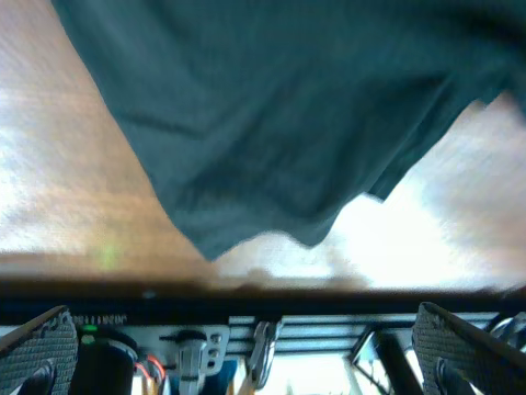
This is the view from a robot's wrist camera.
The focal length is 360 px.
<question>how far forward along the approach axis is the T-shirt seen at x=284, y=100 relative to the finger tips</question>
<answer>About 5.0 inches</answer>
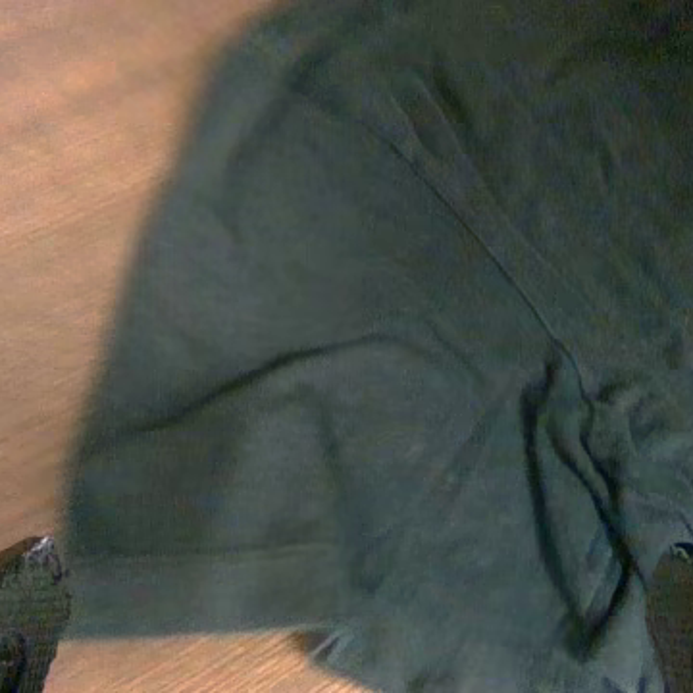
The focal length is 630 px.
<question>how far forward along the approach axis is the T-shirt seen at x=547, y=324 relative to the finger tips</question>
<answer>About 5.8 inches</answer>
